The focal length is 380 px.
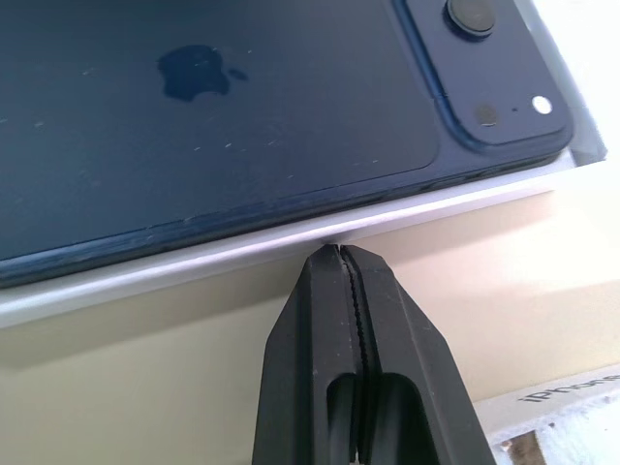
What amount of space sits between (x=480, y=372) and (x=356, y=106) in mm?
78

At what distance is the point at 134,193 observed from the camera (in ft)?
0.254

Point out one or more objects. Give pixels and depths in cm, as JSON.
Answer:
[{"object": "phone", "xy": [243, 116], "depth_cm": 8.5}]

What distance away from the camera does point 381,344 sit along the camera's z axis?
0.062 m

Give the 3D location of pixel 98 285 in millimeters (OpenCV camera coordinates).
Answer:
(-43, 11, 79)

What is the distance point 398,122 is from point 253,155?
0.036 m

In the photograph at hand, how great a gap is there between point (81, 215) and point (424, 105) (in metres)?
0.082

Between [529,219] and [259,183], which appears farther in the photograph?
[529,219]

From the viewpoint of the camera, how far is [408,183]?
0.090 metres

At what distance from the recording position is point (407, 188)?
0.298ft

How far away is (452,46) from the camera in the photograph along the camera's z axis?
101mm

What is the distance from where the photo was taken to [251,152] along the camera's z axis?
0.274ft

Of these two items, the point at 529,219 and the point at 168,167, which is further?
the point at 529,219

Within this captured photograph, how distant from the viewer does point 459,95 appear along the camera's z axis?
9.7 cm

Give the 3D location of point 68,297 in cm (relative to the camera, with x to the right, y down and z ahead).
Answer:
(-5.0, 1.4, 8.0)

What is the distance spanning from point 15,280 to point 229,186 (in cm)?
4.5

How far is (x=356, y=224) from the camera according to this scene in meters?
0.091
